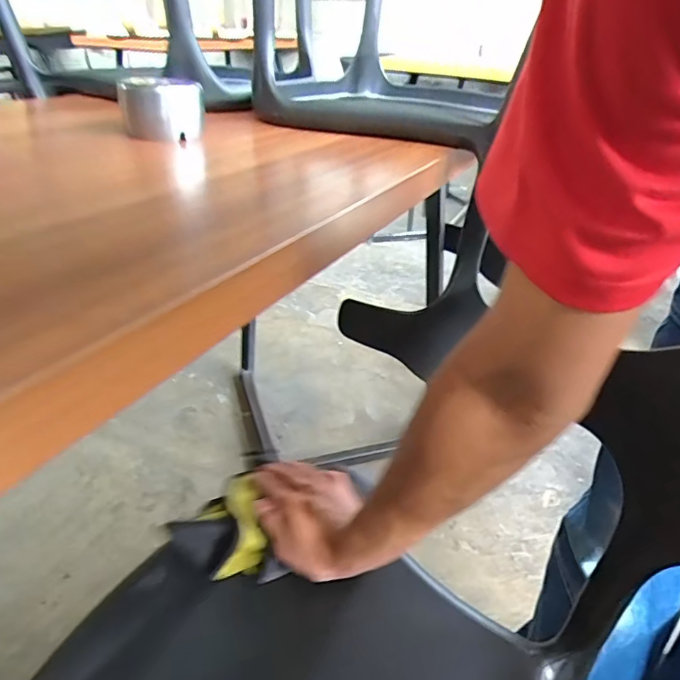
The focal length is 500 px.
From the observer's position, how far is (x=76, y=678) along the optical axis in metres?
0.362

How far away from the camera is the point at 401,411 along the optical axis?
1.342m

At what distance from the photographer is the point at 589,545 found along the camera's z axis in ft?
1.621

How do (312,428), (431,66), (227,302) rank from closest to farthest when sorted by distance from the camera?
(227,302) → (312,428) → (431,66)

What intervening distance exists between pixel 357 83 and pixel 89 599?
0.997 metres

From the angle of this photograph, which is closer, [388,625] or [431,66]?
[388,625]

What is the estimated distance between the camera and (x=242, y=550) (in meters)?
0.444

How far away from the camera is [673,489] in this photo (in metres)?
0.336

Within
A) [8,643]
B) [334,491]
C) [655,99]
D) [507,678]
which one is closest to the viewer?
[655,99]

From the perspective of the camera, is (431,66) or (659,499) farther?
(431,66)

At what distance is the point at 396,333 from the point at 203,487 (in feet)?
2.079

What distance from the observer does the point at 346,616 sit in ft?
1.392

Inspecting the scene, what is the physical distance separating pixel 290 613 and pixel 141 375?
302mm

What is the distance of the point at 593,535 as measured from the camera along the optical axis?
1.600 ft

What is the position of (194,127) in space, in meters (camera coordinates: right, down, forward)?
(-0.154, -0.225, 0.525)

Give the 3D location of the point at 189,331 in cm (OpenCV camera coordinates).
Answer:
(-7.0, -0.4, 23.0)

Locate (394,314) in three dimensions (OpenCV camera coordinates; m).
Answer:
(0.069, -0.032, 0.625)

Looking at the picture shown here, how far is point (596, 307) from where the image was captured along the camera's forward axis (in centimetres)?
20.4

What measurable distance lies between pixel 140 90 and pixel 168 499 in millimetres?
828

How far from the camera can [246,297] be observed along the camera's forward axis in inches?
10.27

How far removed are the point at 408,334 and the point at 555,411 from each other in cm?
37.9

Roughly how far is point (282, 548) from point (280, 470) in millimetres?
90

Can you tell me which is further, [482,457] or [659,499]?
[659,499]
